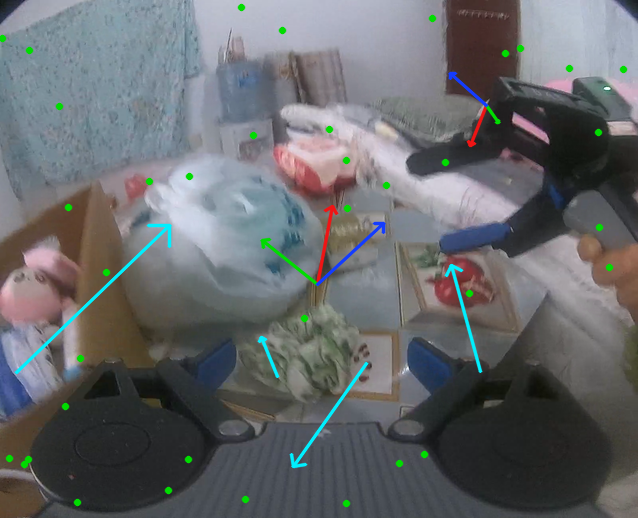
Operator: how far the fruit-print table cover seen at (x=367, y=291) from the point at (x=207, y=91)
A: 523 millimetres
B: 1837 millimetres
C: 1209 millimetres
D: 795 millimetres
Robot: B
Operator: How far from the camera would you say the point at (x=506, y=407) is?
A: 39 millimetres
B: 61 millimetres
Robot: B
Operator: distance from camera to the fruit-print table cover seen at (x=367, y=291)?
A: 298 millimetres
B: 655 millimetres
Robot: A
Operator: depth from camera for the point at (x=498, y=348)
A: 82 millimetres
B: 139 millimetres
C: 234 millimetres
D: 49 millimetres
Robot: C
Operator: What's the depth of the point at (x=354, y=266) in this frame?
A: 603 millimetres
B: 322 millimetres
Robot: B
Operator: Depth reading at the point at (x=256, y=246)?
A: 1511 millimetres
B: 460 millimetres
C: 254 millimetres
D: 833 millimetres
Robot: C
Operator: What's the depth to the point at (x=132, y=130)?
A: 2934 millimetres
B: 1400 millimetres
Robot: B
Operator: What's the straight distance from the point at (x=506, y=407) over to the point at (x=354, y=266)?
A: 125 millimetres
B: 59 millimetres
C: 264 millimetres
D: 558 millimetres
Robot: C
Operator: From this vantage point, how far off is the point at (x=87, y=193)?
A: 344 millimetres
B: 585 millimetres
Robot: A
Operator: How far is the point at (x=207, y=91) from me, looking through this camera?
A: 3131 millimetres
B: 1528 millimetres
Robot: B
